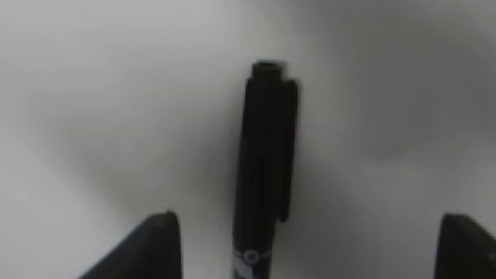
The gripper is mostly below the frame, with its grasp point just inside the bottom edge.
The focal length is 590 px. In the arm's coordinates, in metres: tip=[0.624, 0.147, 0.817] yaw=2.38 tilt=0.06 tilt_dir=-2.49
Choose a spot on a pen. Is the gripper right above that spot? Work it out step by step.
Pen: at (272, 96)
Going straight down, the gripper lands at: (304, 186)
Gap right in the picture ≈ -0.009 m
Gap up in the picture ≈ 0.028 m
Picture right, in the arm's axes = (cos(yaw), sin(yaw)) = (cos(2.38), sin(2.38)) = (-0.724, 0.690)
Picture up, in the arm's axes = (-sin(yaw), cos(yaw)) = (-0.690, -0.724)
Move = gap right × picture right + gap up × picture up = -0.009 × (-0.724, 0.690) + 0.028 × (-0.690, -0.724) = (-0.013, -0.026) m
Target = tip + move = (0.624, 0.147) + (-0.013, -0.026) = (0.611, 0.121) m
Length of the move = √((-0.013)² + (-0.026)²) = 0.029 m
Lined up (within 0.02 m)? 0.029 ≥ 0.02, so no
